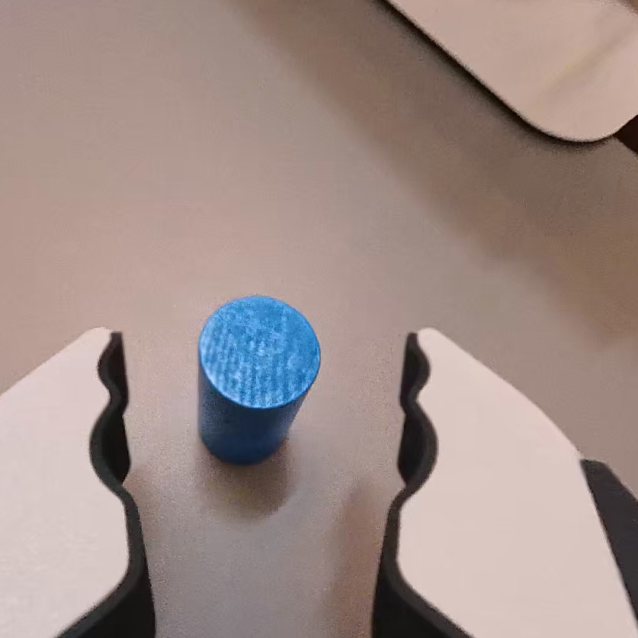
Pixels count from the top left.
Which one's further back, the spot at (388,58) or the blue cylinder @ (258,378)?
A: the spot at (388,58)
B: the blue cylinder @ (258,378)

A: the spot at (388,58)

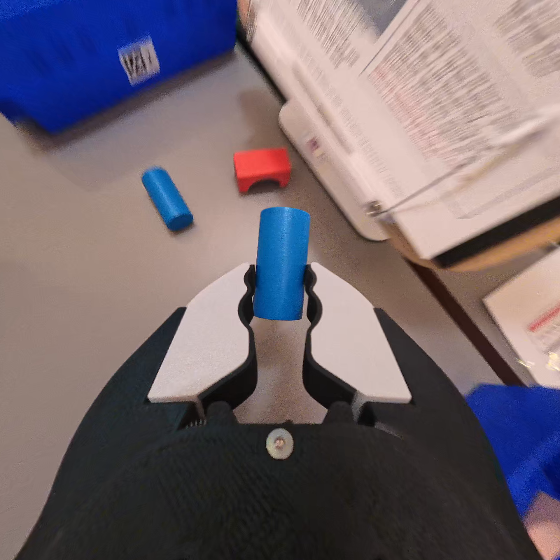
Which one's further back, the grey tabletop @ (75,288) or the small blue cylindrical block @ (281,257)?
A: the small blue cylindrical block
B: the grey tabletop

B: the grey tabletop

